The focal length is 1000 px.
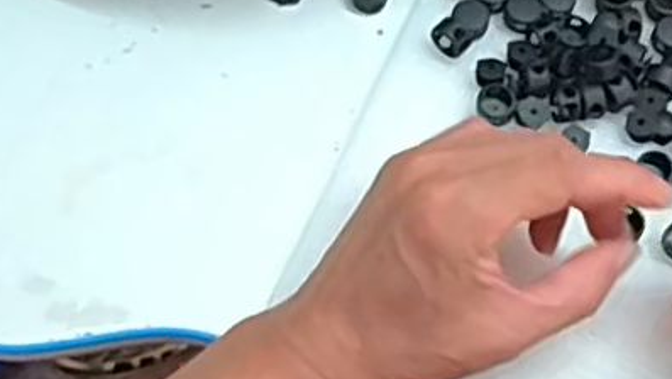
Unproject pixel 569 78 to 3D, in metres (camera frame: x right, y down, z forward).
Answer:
(0.101, -0.048, 0.421)

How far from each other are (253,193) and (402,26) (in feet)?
0.346

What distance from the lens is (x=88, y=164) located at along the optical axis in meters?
0.448

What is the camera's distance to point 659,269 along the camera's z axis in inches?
15.69

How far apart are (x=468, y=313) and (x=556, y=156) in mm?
62

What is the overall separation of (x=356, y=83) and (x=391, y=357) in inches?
5.90

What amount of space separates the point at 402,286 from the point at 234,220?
117 millimetres

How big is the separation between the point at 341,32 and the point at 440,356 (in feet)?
0.590

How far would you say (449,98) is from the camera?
0.437m

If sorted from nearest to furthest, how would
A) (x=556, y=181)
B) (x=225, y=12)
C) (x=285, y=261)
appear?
(x=556, y=181), (x=285, y=261), (x=225, y=12)

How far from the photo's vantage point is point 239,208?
43.2cm

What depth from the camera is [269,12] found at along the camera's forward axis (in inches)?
18.62

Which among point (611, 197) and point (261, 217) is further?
point (261, 217)

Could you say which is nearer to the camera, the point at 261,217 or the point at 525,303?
the point at 525,303

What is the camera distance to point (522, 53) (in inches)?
17.05

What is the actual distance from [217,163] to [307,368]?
123 millimetres

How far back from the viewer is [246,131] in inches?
17.65

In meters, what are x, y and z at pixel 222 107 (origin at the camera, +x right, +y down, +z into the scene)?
(-0.050, -0.037, 0.455)

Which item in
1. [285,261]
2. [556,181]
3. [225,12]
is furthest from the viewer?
[225,12]

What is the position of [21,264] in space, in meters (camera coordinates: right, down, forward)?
(-0.128, 0.031, 0.428)

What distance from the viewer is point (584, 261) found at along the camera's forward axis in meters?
0.347

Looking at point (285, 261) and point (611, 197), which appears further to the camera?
point (285, 261)

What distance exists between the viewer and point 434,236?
0.325m
